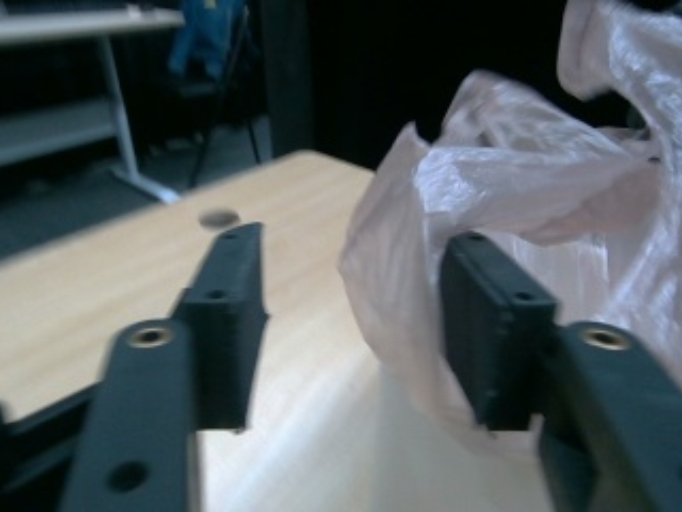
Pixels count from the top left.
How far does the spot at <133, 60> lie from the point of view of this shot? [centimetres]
About 213.5 centimetres from the camera.

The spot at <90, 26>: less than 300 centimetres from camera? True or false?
True.

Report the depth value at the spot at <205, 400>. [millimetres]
The spot at <205, 400> sits about 84 millimetres away.

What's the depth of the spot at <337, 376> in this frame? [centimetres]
35.9 centimetres.

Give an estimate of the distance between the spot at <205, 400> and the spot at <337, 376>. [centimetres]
I'd say 28.4 centimetres.

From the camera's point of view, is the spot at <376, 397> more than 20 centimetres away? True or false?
True.

